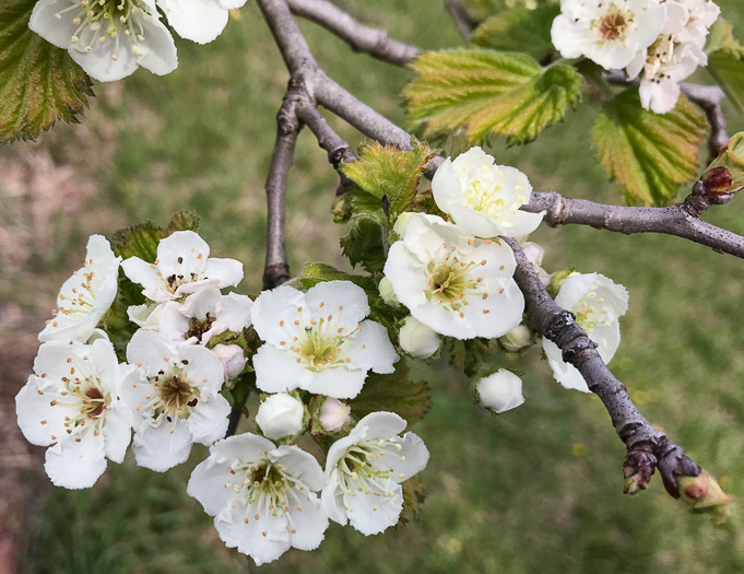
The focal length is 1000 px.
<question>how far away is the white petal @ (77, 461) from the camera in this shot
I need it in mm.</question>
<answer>Roughly 174 mm from the viewpoint.</answer>
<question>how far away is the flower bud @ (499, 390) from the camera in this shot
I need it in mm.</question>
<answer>Roughly 172 mm from the viewpoint.</answer>
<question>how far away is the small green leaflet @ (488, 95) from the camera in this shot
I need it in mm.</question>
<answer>Roughly 212 mm from the viewpoint.</answer>
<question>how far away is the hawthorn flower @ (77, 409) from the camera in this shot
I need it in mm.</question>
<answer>Roughly 180 mm from the viewpoint.</answer>
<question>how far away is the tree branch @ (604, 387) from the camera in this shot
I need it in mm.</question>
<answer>Roughly 150 mm from the viewpoint.</answer>
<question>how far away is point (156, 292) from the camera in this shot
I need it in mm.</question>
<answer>Roughly 172 mm from the viewpoint.</answer>
